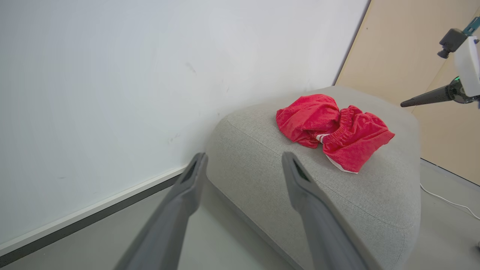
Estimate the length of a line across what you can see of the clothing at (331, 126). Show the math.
Actual size ~ 20.8 cm
Edges: (292, 104), (374, 152)
Size in the image = sqrt((374 - 292)**2 + (152 - 104)**2) = 95 px
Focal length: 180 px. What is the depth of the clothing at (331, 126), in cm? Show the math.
Depth = focal length * actual size / size in the image = 180 * 20.8 / 95 = 39.4 cm
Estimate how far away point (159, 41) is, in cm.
42.3
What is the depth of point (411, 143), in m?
0.558
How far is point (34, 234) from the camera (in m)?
0.401
